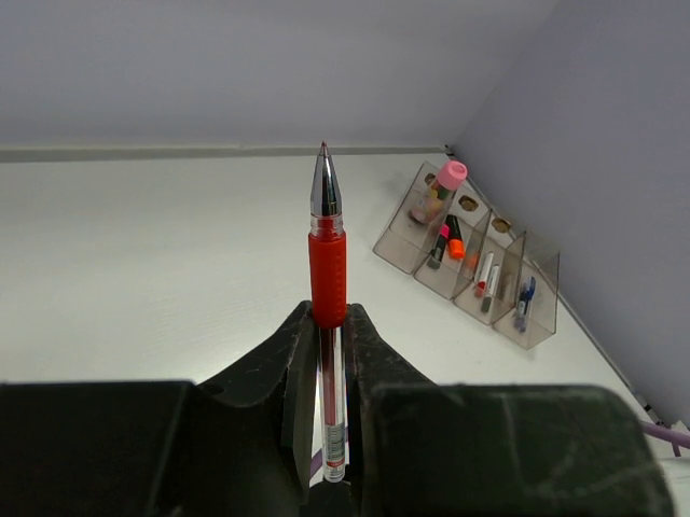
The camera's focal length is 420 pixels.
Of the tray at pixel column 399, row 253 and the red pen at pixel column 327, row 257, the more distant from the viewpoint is the tray.
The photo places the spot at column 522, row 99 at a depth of 88.2 cm.
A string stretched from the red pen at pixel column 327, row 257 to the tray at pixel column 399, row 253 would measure 57.1 cm.
